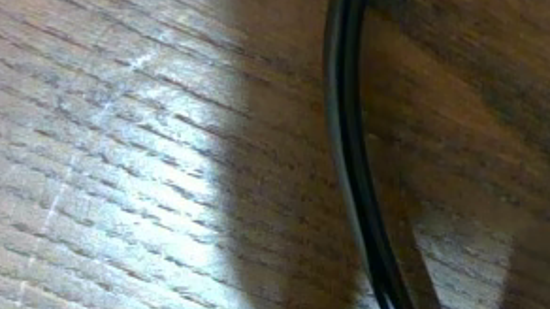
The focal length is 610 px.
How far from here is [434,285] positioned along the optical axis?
0.084m

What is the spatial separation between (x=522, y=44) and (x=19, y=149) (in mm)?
66

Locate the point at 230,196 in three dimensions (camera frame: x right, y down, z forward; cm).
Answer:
(-0.6, 0.6, 8.5)

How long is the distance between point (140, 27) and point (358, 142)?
0.030 meters

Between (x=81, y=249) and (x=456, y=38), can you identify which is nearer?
(x=456, y=38)

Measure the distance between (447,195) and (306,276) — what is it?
2.3 centimetres

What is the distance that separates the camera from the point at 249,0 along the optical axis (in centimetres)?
7.6

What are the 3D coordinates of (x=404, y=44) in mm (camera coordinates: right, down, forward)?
(16, -13, 73)

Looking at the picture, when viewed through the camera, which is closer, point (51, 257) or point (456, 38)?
point (456, 38)

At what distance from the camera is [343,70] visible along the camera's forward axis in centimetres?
7.4

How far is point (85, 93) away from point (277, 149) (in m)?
0.025

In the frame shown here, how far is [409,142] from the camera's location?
0.078 m

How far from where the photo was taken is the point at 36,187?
0.090m

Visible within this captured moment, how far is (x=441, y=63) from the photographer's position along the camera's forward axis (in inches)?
2.88

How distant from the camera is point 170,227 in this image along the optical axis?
0.089m

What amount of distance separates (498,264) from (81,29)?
0.062 m

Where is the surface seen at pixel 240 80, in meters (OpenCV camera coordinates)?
(-0.004, -0.009, 0.079)

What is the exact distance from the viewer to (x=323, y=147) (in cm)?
8.0

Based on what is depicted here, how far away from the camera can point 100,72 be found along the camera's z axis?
82 millimetres

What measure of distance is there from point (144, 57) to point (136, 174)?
0.63 inches
